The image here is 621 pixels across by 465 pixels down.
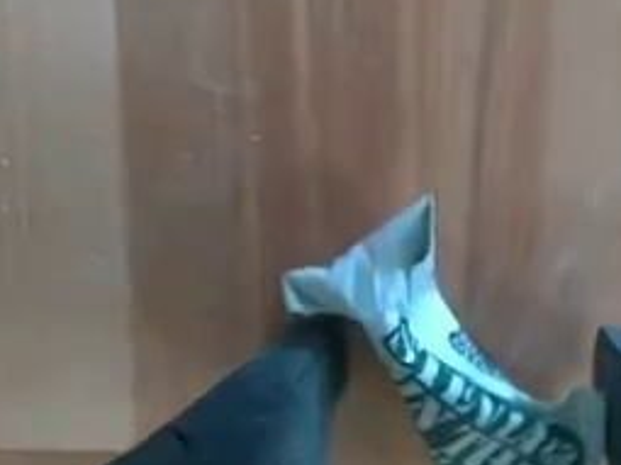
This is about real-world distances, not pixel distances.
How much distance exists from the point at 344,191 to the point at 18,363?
0.044 m

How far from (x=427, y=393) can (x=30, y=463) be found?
0.052m

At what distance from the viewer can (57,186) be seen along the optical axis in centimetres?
8.9

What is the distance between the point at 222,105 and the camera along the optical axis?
0.086 m

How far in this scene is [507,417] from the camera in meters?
0.087

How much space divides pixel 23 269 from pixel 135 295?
13 mm

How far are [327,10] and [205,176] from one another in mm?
22

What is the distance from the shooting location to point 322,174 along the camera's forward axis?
0.290ft

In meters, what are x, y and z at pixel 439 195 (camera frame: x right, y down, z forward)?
(0.015, -0.004, 0.089)

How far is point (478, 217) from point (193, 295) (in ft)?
0.113

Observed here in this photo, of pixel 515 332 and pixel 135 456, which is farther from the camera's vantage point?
pixel 515 332

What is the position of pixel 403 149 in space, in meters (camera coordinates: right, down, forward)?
(0.010, -0.009, 0.087)

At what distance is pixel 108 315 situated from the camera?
9.6cm

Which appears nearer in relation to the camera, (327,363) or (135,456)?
(135,456)

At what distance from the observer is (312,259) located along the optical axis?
0.092 metres

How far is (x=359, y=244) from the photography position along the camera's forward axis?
91 millimetres

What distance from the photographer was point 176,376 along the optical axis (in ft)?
0.323

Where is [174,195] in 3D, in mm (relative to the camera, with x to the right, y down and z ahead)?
(-15, -4, 90)

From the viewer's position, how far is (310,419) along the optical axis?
0.303 ft
